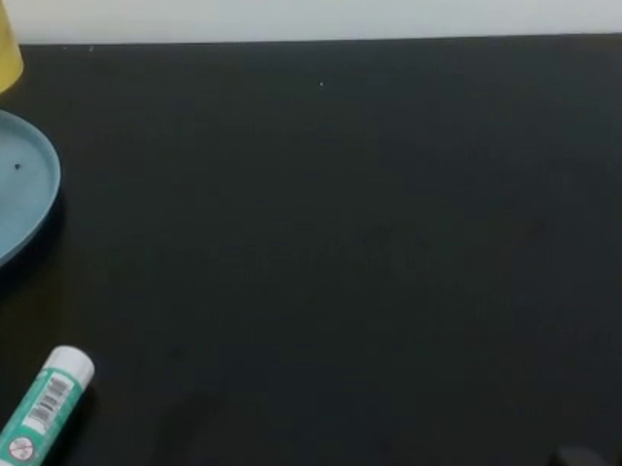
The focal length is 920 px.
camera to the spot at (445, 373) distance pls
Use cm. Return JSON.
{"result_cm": 36.8}
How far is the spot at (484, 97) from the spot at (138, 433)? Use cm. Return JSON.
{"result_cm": 28.8}
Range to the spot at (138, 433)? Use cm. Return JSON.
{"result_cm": 33.8}
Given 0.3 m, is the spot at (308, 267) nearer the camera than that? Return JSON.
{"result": false}
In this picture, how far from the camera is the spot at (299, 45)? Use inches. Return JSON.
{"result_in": 22.3}
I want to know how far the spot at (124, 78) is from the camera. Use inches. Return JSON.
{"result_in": 20.9}
